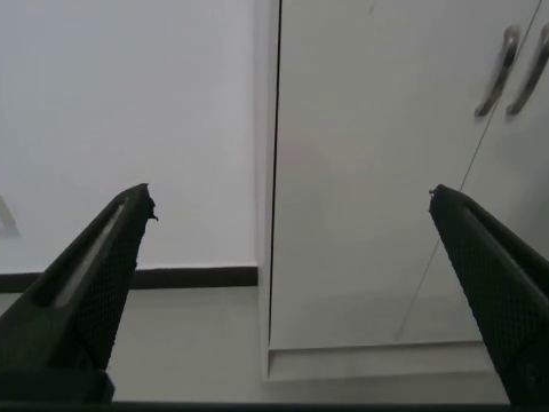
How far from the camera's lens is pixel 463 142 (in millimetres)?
392

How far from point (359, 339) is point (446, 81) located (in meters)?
0.437

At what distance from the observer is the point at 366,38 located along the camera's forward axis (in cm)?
31.6

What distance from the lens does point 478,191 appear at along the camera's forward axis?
0.435 m

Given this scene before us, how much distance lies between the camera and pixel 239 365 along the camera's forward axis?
71.7 centimetres

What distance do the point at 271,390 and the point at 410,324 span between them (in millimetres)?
283

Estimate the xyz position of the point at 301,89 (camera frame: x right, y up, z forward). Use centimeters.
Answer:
(2.3, 10.3, 33.5)

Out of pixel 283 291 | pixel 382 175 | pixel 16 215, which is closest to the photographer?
pixel 382 175

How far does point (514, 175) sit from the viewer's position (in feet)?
1.393

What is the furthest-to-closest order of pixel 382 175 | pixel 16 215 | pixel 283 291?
pixel 16 215, pixel 283 291, pixel 382 175

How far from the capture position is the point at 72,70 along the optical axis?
54.0 cm

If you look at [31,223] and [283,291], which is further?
[31,223]

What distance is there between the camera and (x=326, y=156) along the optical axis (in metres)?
0.382

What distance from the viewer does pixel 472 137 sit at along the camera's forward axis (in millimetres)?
390

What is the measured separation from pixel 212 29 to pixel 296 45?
269mm

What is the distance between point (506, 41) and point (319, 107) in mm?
169

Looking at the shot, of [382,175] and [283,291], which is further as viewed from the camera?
[283,291]

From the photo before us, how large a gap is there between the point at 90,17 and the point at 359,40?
39.3 cm

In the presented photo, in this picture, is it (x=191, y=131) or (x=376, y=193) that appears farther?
(x=191, y=131)

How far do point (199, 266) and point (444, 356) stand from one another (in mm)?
538

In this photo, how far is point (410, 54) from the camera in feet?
1.079

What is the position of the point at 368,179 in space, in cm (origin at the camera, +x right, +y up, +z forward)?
(10.1, 2.9, 40.7)

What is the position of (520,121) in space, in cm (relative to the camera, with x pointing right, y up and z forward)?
(24.9, 8.5, 38.3)
